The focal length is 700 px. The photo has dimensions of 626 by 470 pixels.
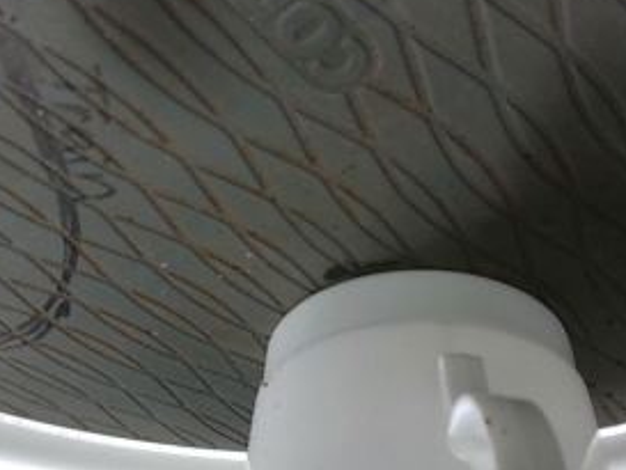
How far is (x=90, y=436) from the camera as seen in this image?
18.2 cm

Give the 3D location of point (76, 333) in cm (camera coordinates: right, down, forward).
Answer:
(-4.9, 2.0, 14.8)

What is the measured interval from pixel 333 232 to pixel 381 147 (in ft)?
0.070

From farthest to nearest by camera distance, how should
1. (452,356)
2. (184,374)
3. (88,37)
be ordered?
(184,374) > (452,356) > (88,37)

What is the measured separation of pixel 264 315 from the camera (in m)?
0.141

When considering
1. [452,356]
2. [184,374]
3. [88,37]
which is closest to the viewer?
[88,37]

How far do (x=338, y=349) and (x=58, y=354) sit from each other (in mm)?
68

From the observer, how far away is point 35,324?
14.6 cm

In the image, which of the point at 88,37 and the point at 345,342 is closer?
the point at 88,37

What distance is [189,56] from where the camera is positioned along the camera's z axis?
0.095m

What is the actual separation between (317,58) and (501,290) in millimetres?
59

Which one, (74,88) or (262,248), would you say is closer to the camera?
(74,88)

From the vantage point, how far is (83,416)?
0.575 ft

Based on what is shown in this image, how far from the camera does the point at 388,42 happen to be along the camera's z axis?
3.61 inches

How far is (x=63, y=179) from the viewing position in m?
0.114

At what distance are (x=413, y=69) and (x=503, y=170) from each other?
24 mm

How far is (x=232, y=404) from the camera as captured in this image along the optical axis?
17.0cm

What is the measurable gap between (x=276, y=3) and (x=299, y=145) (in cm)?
2.4

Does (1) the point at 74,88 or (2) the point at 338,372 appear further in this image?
(2) the point at 338,372

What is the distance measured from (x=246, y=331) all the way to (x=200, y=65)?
66mm

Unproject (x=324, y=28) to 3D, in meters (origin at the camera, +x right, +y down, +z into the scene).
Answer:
(0.001, -0.027, 0.091)

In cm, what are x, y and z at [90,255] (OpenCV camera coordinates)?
(-4.0, 0.4, 12.8)

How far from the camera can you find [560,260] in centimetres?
12.4
